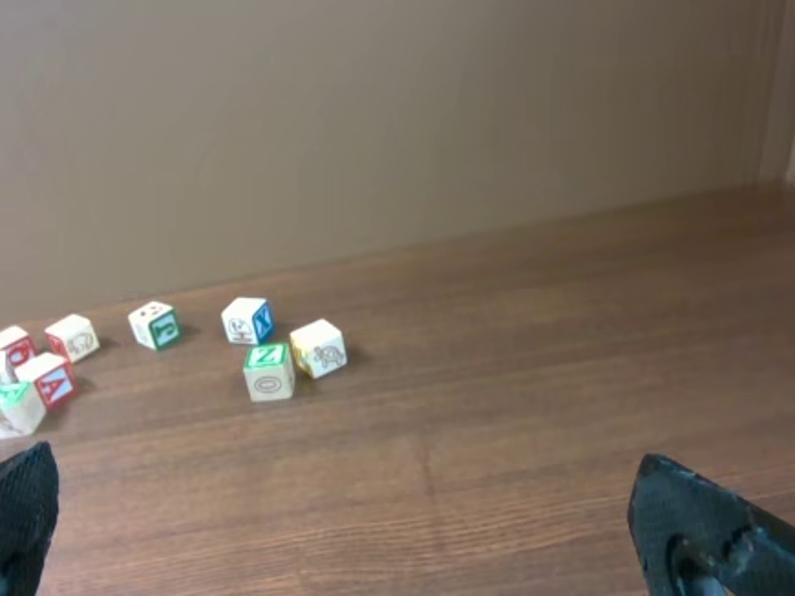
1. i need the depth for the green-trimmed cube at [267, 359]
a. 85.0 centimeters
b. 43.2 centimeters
b
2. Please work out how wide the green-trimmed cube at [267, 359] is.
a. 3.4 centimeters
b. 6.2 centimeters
a
